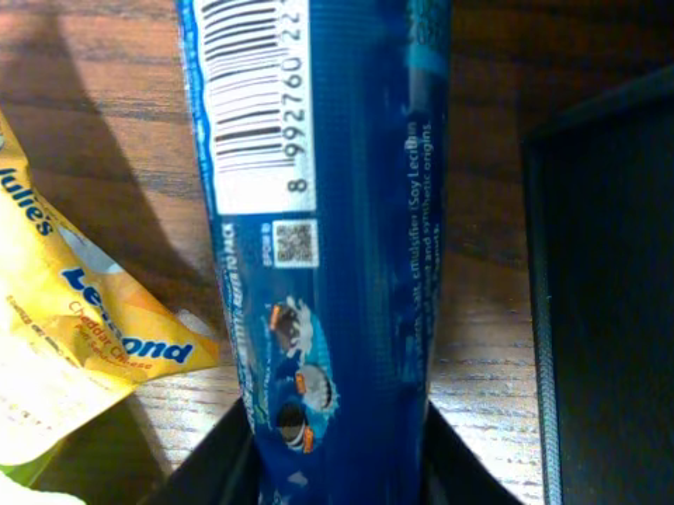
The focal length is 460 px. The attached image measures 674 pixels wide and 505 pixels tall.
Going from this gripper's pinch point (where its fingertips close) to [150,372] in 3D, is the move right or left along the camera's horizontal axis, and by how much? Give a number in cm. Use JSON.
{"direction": "left", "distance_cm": 3.3}

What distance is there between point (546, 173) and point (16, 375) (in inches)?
4.15

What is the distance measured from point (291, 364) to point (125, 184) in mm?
67

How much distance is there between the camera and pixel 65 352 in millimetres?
77

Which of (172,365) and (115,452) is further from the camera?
(115,452)

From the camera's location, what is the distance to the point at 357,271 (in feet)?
0.186

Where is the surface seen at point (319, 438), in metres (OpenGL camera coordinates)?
(-0.002, -0.025, -0.062)

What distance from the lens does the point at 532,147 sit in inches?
3.75

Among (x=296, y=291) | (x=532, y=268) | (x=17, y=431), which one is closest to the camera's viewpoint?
(x=296, y=291)

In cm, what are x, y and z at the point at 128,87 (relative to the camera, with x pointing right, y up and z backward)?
(-4.6, 3.6, -10.0)

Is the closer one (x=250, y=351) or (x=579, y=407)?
(x=250, y=351)

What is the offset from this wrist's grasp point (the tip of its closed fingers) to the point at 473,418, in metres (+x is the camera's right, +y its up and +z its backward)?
(0.034, -0.005, -0.011)

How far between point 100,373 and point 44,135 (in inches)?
2.33

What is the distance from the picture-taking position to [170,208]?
0.103m

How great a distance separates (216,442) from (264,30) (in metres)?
0.058

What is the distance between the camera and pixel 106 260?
0.097 metres

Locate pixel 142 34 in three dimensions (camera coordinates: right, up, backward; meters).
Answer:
(-0.042, 0.047, -0.098)

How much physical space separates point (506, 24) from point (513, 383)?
0.078m

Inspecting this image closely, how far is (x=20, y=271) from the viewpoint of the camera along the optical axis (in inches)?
2.97

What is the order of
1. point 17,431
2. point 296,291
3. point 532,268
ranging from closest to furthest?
point 296,291 < point 17,431 < point 532,268

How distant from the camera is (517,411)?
0.105 metres

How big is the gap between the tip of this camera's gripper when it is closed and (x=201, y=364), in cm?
2.8

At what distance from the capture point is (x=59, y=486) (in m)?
0.114

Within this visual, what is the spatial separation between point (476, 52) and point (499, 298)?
0.173ft

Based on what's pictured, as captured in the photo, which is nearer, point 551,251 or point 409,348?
point 409,348

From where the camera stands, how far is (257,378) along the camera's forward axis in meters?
0.063

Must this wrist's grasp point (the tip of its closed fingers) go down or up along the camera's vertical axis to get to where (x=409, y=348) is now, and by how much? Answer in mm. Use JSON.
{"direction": "up", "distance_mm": 21}
